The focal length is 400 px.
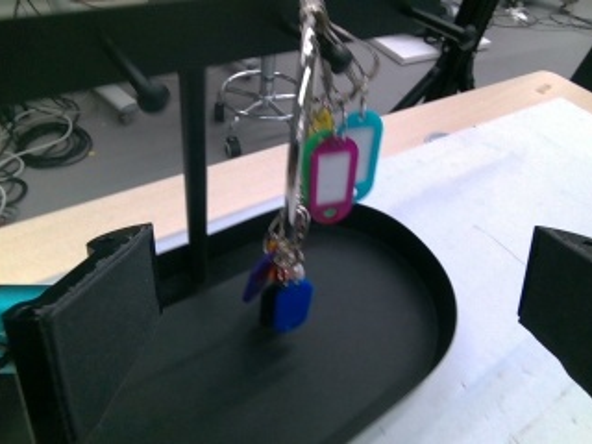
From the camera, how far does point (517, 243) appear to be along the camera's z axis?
352 mm

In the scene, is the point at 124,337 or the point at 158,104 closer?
the point at 124,337

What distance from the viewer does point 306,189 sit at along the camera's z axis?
0.598 ft

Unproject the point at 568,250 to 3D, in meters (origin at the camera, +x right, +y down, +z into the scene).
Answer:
(0.056, 0.006, 0.081)

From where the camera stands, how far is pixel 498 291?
1.029 feet

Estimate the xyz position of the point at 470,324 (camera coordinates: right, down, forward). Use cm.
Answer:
(12.7, 7.5, 29.0)

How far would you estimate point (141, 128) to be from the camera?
146.7 cm

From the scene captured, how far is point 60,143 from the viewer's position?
53.13 inches

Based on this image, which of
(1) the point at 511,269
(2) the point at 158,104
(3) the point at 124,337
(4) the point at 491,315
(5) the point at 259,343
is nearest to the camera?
(3) the point at 124,337

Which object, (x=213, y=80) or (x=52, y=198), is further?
(x=213, y=80)

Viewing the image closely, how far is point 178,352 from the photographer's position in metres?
0.250

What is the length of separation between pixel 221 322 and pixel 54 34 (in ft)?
0.634

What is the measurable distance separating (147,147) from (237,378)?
1.305 meters

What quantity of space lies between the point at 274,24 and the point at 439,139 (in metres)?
0.336

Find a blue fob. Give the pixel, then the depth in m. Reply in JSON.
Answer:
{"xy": [291, 306], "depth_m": 0.231}

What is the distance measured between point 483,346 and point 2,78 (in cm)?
30.0

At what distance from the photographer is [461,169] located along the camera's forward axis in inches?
16.38

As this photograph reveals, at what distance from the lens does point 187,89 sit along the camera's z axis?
16.8 centimetres

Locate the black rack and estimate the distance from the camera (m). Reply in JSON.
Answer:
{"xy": [195, 176], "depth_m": 0.209}
